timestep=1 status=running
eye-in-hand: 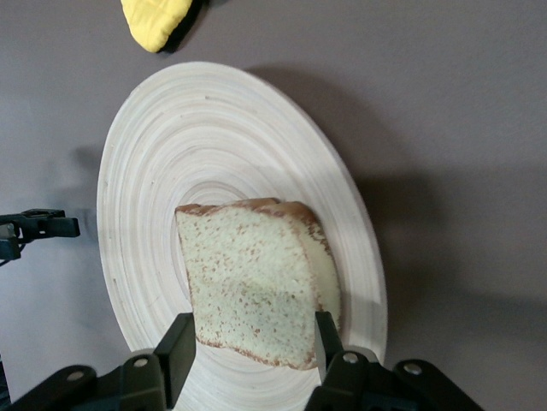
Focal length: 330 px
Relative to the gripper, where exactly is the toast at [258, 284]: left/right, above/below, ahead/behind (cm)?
0.0cm to the right, 0.6cm up, 4.5cm forward
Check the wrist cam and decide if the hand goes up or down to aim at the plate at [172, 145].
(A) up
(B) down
A
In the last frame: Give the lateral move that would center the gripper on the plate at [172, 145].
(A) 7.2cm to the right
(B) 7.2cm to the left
B
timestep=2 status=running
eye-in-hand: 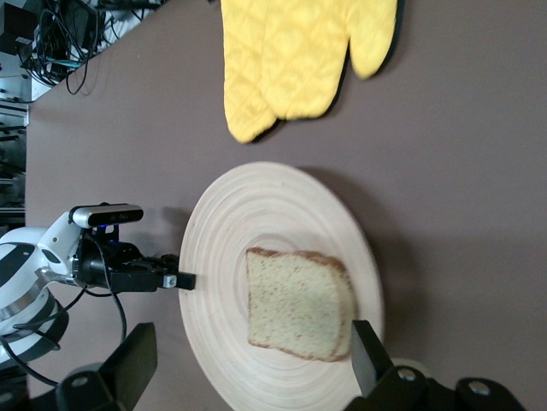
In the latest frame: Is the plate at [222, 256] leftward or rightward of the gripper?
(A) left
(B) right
A
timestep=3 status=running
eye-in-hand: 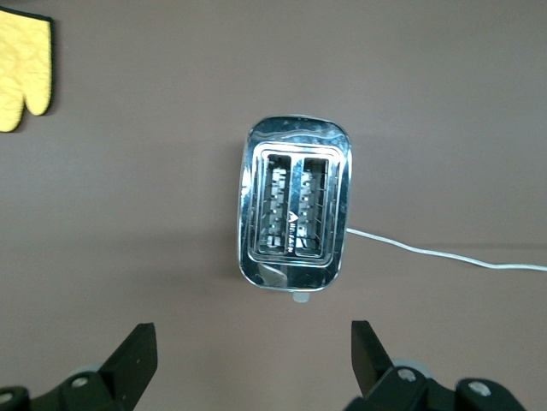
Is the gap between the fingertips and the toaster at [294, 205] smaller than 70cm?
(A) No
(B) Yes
B
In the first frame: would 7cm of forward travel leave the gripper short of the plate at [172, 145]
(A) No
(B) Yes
B
